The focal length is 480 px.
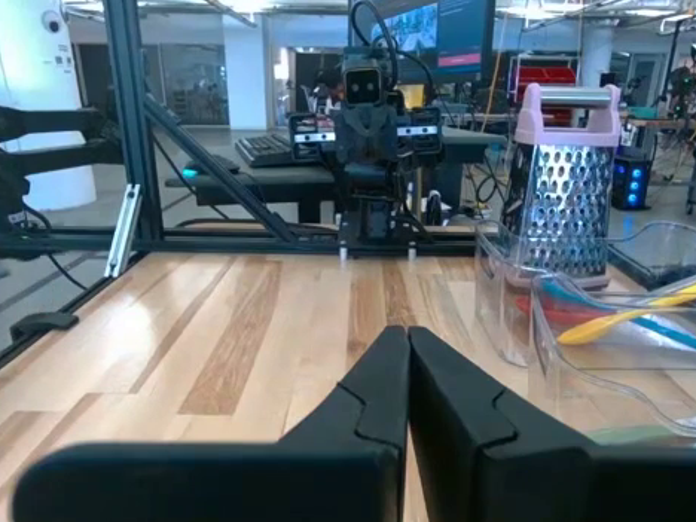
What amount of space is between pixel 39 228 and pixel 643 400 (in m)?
0.89

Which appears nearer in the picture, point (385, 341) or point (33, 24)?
point (385, 341)

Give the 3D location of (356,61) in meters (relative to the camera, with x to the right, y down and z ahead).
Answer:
(0.011, -0.250, 0.605)

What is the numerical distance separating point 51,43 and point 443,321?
3.44 metres

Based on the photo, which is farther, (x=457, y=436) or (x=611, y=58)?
(x=611, y=58)

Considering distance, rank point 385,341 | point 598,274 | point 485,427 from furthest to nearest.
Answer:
point 598,274
point 385,341
point 485,427

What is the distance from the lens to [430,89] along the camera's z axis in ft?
3.47

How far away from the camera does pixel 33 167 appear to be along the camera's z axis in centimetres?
81.6

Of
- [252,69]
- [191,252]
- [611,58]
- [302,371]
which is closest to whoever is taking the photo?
[302,371]

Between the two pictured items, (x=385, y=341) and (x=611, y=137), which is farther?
(x=611, y=137)

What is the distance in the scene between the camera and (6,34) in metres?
2.88

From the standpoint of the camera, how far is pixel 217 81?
4267 mm

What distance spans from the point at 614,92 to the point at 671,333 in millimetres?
297

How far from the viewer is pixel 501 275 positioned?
636 mm

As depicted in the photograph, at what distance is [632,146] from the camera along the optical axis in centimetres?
479.9

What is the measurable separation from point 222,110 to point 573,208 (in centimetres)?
419.2

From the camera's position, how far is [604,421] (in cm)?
38.1

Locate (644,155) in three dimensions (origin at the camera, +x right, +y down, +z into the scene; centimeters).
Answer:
(291.5, -103.7, 461.9)

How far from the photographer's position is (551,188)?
0.59m

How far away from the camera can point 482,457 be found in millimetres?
57

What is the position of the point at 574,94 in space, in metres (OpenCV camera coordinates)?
(0.278, -0.204, 0.580)

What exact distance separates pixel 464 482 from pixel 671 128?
5.79 m

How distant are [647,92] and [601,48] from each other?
646 millimetres
